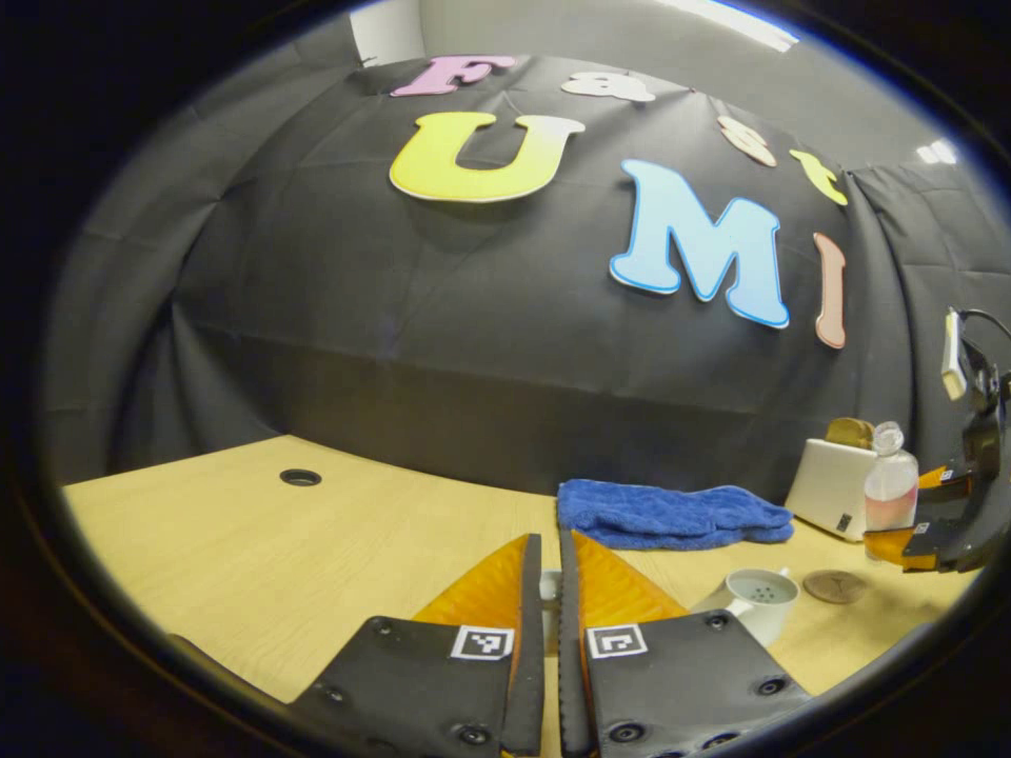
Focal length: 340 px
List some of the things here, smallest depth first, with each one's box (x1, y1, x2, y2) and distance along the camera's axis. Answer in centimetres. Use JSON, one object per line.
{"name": "blue towel", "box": [558, 479, 793, 550], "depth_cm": 37.3}
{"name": "yellow letter U", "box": [390, 112, 584, 202], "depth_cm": 44.7}
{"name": "blue letter M", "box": [610, 159, 789, 328], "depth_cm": 51.0}

